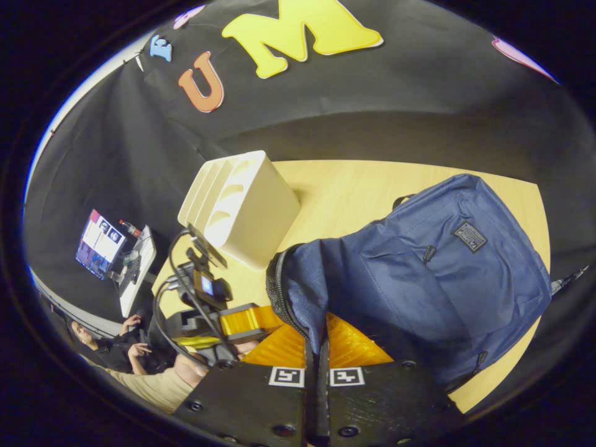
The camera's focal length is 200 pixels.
Judging by eye, the cream plastic bookshelf seen at <243, 208> is 0.388 metres from the camera.
The surface at <275, 347> lies at roughly 0.089 metres from the camera.
Comparing the surface at <341, 339> and the surface at <375, 159>, the smaller distance from the camera belongs to the surface at <341, 339>.
From the lens, the surface at <160, 244> is about 1.285 metres away.
Between the surface at <259, 166> and the surface at <329, 383>, the nearer to the camera turns out to be the surface at <329, 383>.
The camera sees the surface at <216, 161> at a depth of 0.602 metres.
The cream plastic bookshelf seen at <243, 208> and the surface at <160, 244> are 1.312 metres apart.
